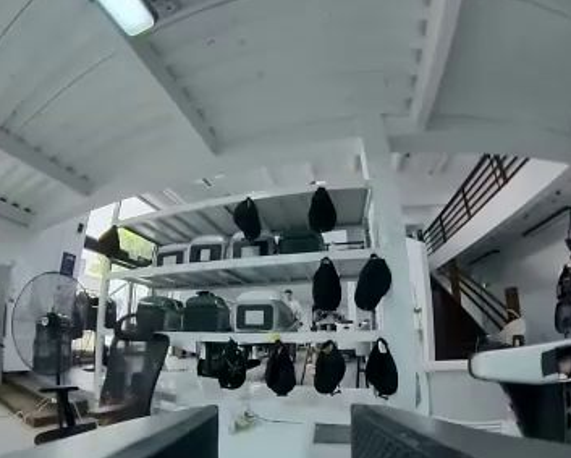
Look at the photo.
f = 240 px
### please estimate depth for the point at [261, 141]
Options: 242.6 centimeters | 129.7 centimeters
242.6 centimeters

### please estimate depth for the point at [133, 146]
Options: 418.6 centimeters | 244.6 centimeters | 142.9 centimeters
244.6 centimeters

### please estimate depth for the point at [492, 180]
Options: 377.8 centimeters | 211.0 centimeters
377.8 centimeters

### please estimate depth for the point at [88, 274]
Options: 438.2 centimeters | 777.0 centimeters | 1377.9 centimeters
438.2 centimeters

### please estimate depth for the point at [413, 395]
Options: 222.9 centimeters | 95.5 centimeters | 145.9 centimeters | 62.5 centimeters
95.5 centimeters

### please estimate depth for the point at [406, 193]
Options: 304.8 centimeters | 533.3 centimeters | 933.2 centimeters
533.3 centimeters

